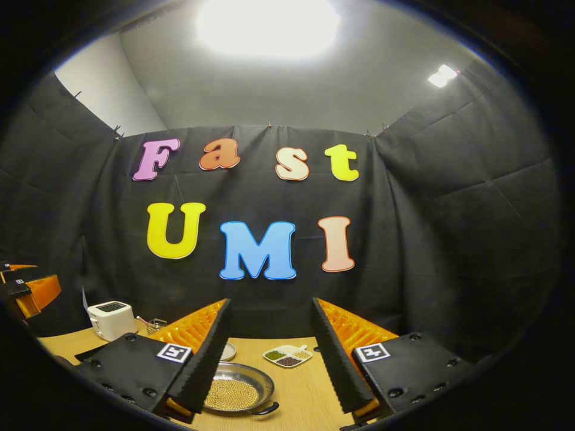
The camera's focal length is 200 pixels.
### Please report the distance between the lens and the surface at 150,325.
That's 509 millimetres.

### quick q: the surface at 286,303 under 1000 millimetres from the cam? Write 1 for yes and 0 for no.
1

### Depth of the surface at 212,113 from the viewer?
Estimated at 2162 millimetres.

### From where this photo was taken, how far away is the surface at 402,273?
Roughly 800 millimetres.

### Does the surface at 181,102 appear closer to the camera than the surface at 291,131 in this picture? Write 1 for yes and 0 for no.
0

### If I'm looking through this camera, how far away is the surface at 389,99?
Approximately 1804 millimetres.

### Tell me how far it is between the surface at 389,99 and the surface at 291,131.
That's roughly 1929 millimetres.

